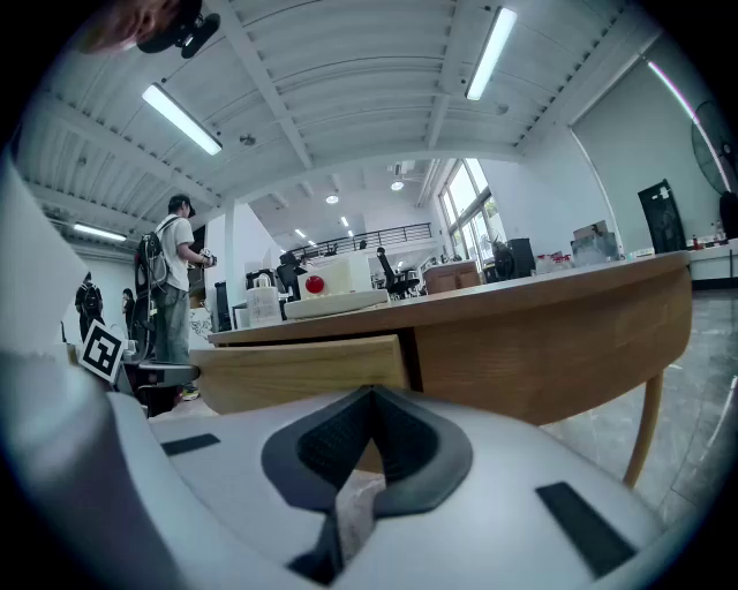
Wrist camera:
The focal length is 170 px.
what is distance of the surface at (450,386) to the camera
Use m.
0.13 metres
Which of the surface at (336,284) or the surface at (476,402) is the shorter distance from the camera?
The surface at (476,402)
Distance from camera: which is greater, the surface at (239,205) or the surface at (495,271)?
The surface at (495,271)
